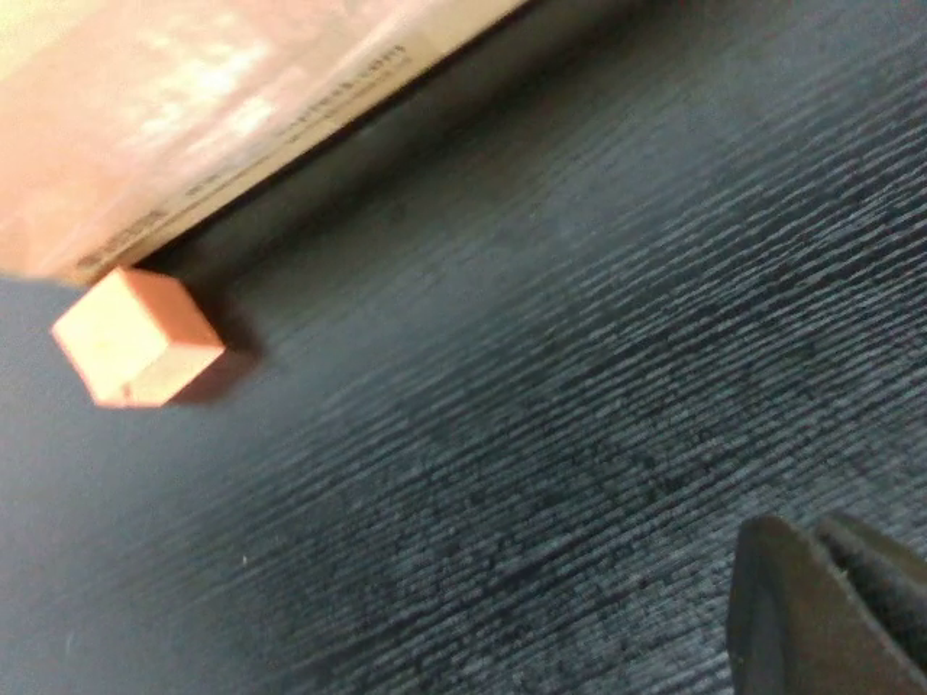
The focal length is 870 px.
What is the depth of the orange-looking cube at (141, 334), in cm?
32.0
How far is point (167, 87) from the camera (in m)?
0.24
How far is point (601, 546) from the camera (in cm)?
29.1
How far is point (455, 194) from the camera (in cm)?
31.4
